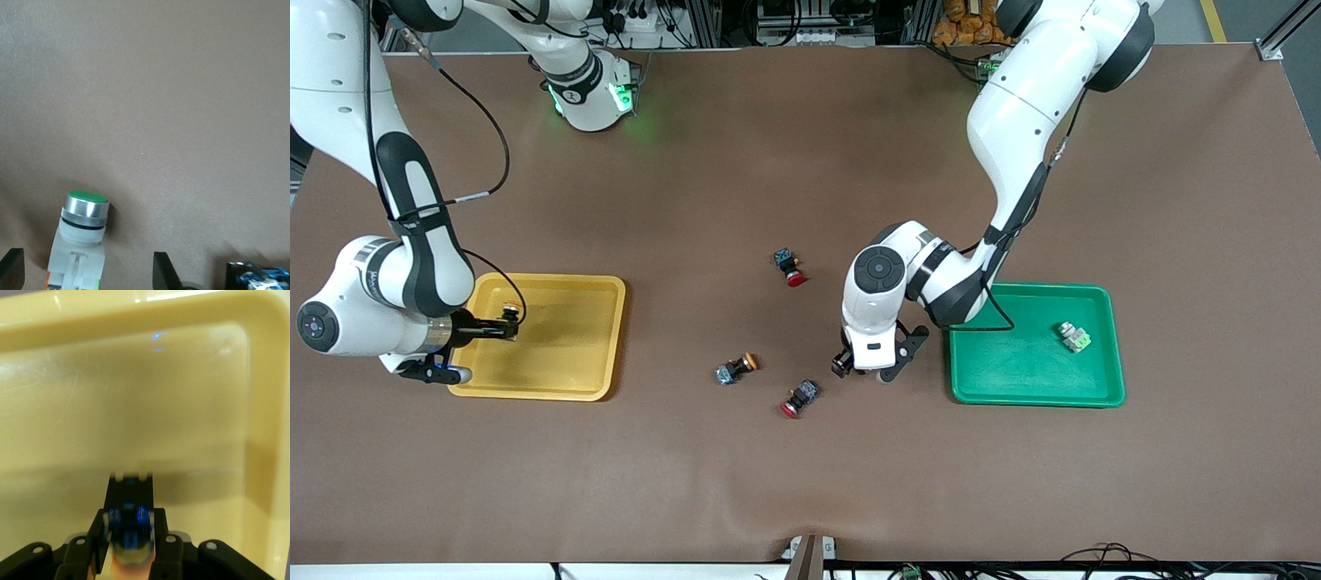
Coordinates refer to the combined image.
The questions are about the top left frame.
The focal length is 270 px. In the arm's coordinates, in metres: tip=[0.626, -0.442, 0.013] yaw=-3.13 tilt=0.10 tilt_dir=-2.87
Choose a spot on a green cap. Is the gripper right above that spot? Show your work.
Green cap: pixel (88, 197)
Going straight down, the gripper lands at: (88, 271)
Error right in the image ≈ 0.001 m
Error up in the image ≈ 0.047 m
Image right, in the arm's axes = (cos(yaw), sin(yaw)) = (cos(-3.13), sin(-3.13)) = (-1.000, -0.012)
Image up, in the arm's axes = (-sin(yaw), cos(yaw)) = (0.012, -1.000)
Move = error right × image right + error up × image up = 0.001 × (-1.000, -0.012) + 0.047 × (0.012, -1.000) = (0.000, -0.047) m
New position = tip + move = (0.626, -0.442) + (0.000, -0.047) = (0.626, -0.489) m
Length of the move = √(0.000² + (-0.047)²) = 0.047 m
Lined up (within 0.02 m)? 0.047 ≥ 0.02, so no
